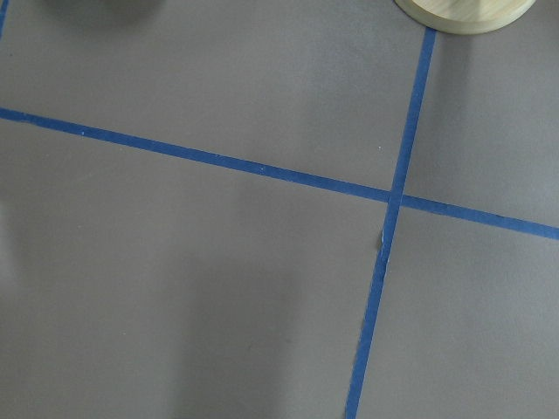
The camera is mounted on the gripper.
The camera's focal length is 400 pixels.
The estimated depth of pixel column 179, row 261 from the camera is three hundred fifty-three millimetres.
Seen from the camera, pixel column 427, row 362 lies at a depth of three hundred thirty-three millimetres.
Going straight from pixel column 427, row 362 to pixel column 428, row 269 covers seventy-seven millimetres.
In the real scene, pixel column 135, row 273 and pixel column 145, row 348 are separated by sixty-five millimetres, point to point.
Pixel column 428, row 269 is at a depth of three hundred forty-one millimetres.
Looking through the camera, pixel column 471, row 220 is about three hundred forty-three millimetres away.
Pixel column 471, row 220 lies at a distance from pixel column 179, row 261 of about two hundred fifty-three millimetres.
